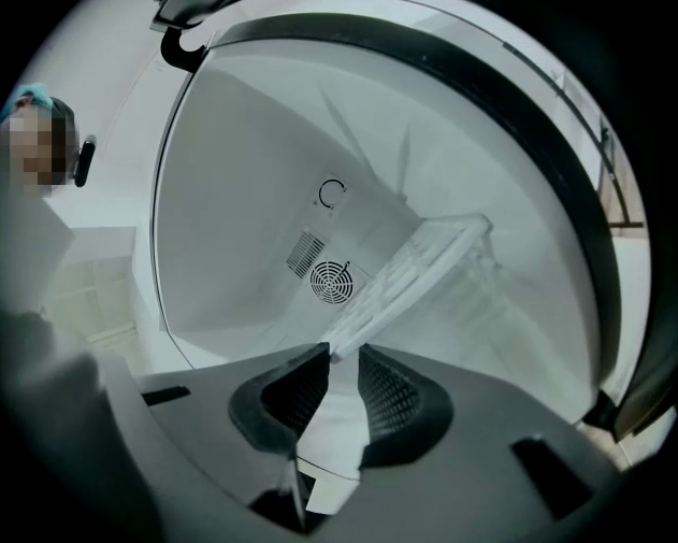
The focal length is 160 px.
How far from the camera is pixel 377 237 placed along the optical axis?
23.3 cm

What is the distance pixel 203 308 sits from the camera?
215mm

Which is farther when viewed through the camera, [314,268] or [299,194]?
[314,268]

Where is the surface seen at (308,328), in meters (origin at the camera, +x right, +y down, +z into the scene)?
(-0.066, 0.125, 0.341)

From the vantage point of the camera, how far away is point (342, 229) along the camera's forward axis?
0.25 m

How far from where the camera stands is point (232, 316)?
0.28 meters

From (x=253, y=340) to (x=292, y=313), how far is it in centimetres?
9.9

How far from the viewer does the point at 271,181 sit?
177 millimetres

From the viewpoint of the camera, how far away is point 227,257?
200 mm

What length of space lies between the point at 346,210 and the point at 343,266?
8.9 cm

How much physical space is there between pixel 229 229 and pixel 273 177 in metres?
0.08

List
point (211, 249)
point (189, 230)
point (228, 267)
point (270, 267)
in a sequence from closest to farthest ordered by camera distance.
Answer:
point (189, 230) → point (211, 249) → point (228, 267) → point (270, 267)

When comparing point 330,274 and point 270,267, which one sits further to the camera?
point 270,267

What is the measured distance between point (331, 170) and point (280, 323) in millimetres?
317

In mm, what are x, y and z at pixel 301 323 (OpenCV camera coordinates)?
(-82, 114, 343)

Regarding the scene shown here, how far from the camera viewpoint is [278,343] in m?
0.31

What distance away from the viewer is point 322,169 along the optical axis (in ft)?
0.72

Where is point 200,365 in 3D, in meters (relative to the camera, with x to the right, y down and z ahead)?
(-0.222, 0.152, 0.193)

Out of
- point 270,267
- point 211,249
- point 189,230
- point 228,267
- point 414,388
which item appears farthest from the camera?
point 270,267

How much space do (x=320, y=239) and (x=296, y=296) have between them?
0.13 metres

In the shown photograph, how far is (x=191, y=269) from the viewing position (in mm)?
158

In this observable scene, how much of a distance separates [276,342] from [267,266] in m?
0.16

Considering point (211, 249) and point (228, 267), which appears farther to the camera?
point (228, 267)
